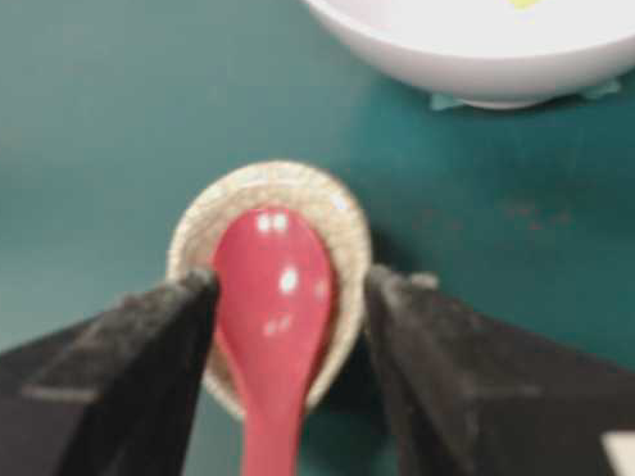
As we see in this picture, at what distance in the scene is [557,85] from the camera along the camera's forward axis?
0.808 feet

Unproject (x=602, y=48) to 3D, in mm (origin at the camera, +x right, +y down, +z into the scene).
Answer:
(76, -51, 227)

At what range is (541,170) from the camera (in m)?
0.29

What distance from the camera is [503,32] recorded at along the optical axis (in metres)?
0.32

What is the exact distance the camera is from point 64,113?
0.35 metres

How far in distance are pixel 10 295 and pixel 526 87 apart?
0.626ft

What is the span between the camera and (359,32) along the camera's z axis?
243 mm

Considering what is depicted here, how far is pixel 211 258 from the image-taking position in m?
0.27

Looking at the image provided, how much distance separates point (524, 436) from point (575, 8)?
0.27 meters

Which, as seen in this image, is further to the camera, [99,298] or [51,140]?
[51,140]

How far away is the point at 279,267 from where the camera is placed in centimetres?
26.1

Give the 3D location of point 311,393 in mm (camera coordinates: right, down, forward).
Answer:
(-2, 44, 236)

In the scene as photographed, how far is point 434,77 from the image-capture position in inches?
9.83

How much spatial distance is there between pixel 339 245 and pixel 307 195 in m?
0.02

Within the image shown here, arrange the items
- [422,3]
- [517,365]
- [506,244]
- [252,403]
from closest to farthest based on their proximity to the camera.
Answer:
1. [517,365]
2. [252,403]
3. [506,244]
4. [422,3]

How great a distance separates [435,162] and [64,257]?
0.457 feet

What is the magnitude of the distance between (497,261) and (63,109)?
19.1 centimetres

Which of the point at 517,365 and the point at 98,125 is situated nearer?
the point at 517,365

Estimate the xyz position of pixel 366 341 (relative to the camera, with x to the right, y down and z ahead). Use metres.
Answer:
(0.016, 0.033, 0.266)

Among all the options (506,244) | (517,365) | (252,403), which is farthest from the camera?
(506,244)

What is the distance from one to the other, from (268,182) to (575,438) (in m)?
0.20

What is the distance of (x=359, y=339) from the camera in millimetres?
267

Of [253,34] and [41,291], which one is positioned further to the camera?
[253,34]
